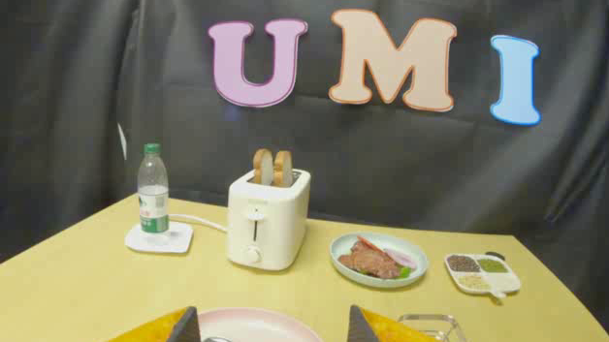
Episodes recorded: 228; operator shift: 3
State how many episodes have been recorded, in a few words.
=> 228 episodes
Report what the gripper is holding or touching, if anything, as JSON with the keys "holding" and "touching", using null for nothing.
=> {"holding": null, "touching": null}
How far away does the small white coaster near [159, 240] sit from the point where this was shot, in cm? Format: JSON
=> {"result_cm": 56.9}
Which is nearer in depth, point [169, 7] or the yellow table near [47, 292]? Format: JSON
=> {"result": "yellow table near [47, 292]"}
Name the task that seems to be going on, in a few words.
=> Preparing a meal, possibly with toast
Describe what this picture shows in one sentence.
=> A robot gripper's open fingers face a yellow table with a white toaster holding bread, a bottle, a plate of food, a pink plate and a divided dish, in front of a dark backdrop with the letters UMI.
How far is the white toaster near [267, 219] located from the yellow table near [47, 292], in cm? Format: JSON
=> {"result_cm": 41.1}
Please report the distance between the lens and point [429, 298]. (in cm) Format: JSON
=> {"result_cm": 50.9}
